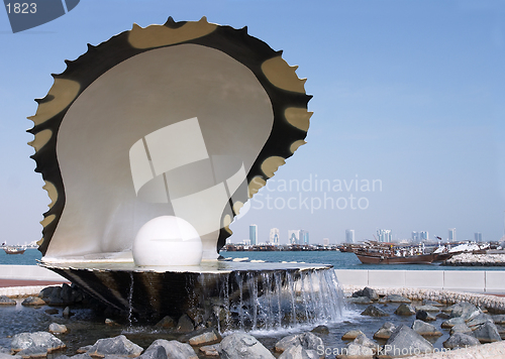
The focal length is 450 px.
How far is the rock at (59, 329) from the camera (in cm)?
720.7
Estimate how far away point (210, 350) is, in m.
6.059
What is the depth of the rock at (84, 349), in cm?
595.7
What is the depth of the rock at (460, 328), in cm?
725.0
